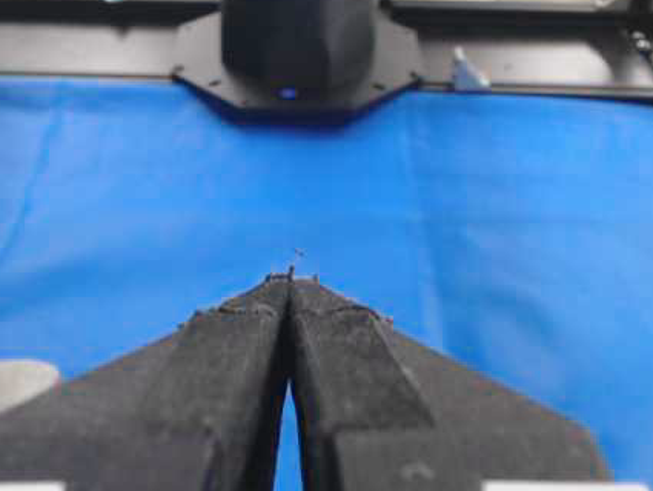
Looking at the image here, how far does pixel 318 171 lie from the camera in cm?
69.8

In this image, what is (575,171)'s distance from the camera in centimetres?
71.5

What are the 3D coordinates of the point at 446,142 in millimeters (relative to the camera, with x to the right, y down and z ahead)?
(90, -77, 742)

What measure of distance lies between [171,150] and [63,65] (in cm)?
17.8

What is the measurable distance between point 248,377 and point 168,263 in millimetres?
495

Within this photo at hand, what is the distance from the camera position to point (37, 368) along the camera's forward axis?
0.461m

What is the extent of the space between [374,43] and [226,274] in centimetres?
30.4

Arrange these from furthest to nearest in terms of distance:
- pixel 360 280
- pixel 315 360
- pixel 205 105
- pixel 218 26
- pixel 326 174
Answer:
pixel 218 26, pixel 205 105, pixel 326 174, pixel 360 280, pixel 315 360

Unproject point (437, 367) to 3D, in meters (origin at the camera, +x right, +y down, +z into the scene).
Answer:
(0.013, 0.014, 0.114)

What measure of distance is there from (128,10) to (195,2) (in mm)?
65

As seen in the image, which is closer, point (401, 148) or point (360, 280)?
point (360, 280)

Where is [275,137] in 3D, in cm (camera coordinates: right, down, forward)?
(-3.8, -8.1, 73.6)

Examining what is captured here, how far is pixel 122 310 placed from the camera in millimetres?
561

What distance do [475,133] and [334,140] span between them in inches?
4.34

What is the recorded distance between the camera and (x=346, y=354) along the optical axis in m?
0.119

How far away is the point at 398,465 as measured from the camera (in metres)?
0.089

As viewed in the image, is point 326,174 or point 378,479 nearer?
point 378,479

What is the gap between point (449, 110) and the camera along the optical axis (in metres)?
0.790

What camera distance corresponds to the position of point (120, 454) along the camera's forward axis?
3.51 inches

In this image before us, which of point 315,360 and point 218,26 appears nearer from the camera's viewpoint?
point 315,360

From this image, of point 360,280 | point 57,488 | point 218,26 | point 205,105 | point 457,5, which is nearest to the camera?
point 57,488

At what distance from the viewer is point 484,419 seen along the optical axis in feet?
0.313

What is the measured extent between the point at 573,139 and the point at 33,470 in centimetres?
71.3
